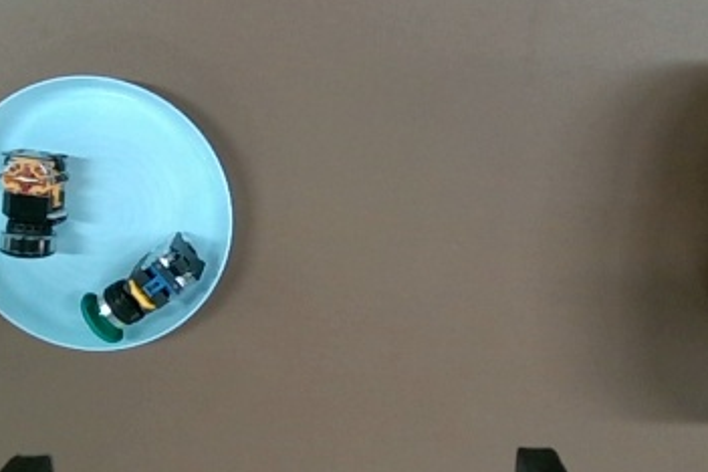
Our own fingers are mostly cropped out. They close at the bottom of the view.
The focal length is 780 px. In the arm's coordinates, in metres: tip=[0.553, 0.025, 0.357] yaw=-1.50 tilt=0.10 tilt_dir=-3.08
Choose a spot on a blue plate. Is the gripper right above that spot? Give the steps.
Blue plate: at (146, 176)
Where the gripper would land: (324, 163)
Offset right in the image ~ -0.119 m
Offset up in the image ~ -0.007 m
Image right, in the arm's axes = (cos(yaw), sin(yaw)) = (cos(-1.50), sin(-1.50)) = (0.071, -0.997)
Image up, in the arm's axes = (-sin(yaw), cos(yaw)) = (0.997, 0.071)
Move = offset right * image right + offset up * image up = -0.119 * (0.071, -0.997) + (-0.007) * (0.997, 0.071) = (-0.015, 0.118) m
Target = tip + move = (0.553, 0.025) + (-0.015, 0.118) = (0.538, 0.143) m
Distance to move = sqrt((-0.015)**2 + 0.118**2) = 0.119 m
Lined up (within 0.02 m)? 0.119 >= 0.02, so no
